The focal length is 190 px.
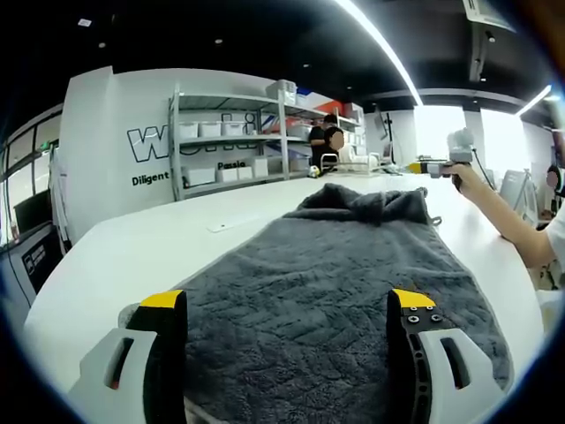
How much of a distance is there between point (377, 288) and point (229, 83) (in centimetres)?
337.3

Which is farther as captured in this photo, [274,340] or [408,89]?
[408,89]

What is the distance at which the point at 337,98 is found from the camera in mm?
4365

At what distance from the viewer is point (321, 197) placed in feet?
1.398

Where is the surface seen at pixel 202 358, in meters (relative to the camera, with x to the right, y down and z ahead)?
(-0.059, 0.104, 0.092)

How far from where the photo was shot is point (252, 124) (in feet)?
9.589

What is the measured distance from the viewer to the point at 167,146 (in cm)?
207.8

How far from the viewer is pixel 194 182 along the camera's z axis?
215.5 centimetres

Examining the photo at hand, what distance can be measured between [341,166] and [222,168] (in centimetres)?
195.1

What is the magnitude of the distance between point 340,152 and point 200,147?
2022 millimetres

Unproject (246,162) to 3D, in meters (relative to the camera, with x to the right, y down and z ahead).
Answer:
(-0.632, -0.801, 2.915)

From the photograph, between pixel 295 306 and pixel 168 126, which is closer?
pixel 295 306

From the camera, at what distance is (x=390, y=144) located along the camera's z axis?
196.8 cm

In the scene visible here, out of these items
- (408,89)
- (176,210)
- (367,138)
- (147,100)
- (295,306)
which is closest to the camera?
(295,306)

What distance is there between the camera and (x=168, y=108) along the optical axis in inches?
76.80

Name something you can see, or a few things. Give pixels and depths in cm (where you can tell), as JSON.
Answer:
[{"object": "white table", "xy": [131, 248], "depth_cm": 29.4}, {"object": "standing person", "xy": [323, 141], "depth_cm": 255.4}, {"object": "metal shelf", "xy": [235, 141]}, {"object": "dark grey towel", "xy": [326, 291], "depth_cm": 16.5}]

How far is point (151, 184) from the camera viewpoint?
202.4 centimetres

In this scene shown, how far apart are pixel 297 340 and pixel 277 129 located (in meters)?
3.153
